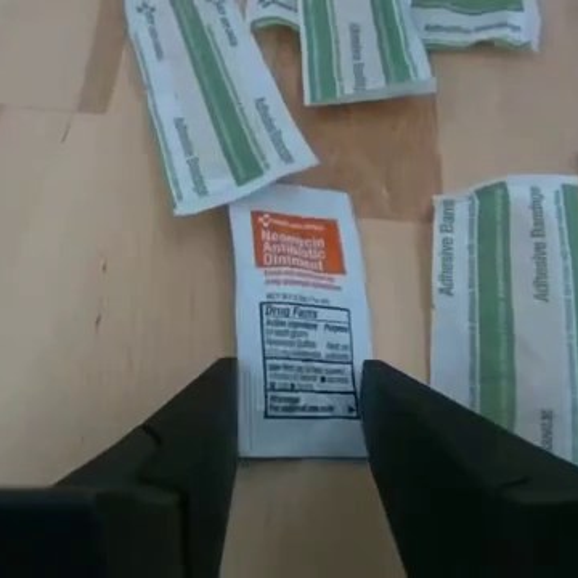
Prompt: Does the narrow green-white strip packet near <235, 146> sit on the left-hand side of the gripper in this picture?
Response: yes

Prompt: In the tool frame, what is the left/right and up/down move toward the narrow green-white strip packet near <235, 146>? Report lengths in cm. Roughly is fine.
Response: 1 centimeter left and 4 centimeters up

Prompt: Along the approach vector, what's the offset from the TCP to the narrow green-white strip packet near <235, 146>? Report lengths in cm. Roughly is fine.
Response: 3 centimeters

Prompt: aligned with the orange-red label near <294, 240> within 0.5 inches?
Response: no

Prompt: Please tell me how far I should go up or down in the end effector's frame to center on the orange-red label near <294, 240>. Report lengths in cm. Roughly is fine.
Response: 3 centimeters up

